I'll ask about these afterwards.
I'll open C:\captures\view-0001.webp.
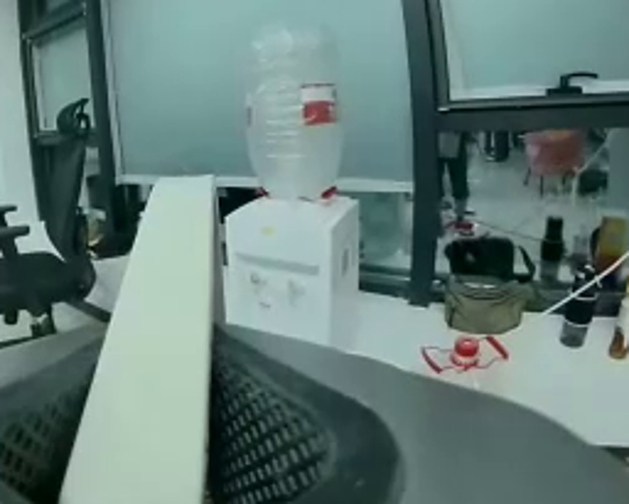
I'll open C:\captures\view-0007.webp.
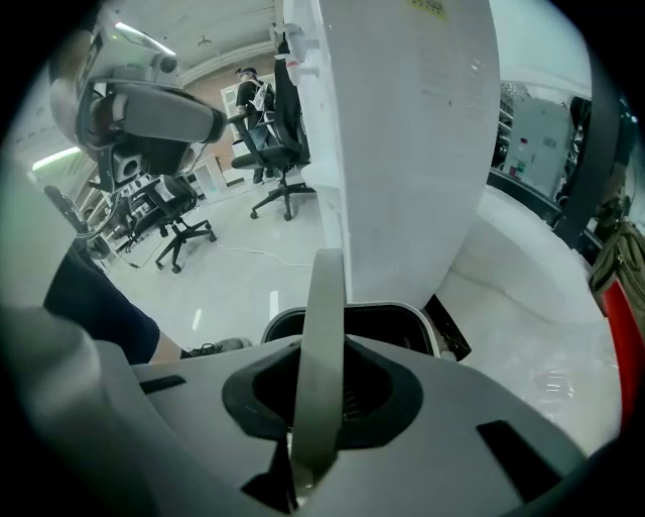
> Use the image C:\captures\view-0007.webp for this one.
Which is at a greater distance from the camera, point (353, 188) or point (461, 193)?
point (461, 193)
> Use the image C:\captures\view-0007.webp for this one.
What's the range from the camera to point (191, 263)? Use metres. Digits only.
0.92
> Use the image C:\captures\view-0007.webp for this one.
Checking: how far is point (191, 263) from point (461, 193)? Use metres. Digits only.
1.45
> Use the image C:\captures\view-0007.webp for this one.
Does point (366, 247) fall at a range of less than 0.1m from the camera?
no
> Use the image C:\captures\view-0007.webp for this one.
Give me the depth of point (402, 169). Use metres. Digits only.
0.15
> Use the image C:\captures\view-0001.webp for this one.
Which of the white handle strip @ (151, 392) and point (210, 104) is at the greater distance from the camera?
point (210, 104)
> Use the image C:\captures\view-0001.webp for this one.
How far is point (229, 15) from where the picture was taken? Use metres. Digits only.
1.36
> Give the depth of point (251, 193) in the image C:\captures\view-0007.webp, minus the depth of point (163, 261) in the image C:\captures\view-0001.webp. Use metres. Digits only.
1.69
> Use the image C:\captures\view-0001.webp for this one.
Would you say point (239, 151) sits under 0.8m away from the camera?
no
